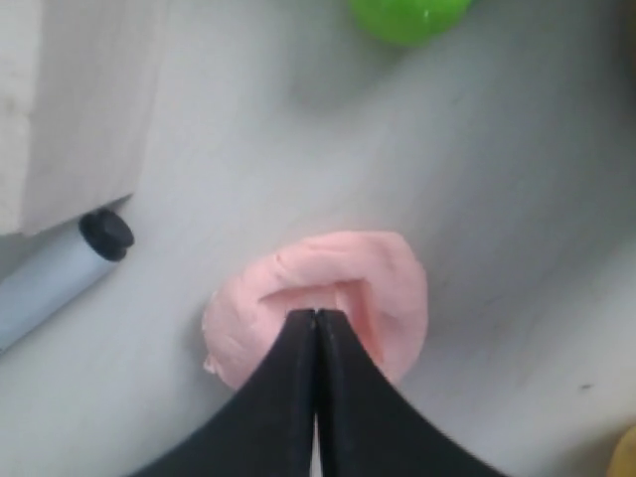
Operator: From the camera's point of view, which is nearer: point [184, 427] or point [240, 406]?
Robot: point [240, 406]
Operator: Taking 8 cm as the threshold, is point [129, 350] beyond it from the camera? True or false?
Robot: True.
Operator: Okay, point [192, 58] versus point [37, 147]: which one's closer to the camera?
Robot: point [37, 147]
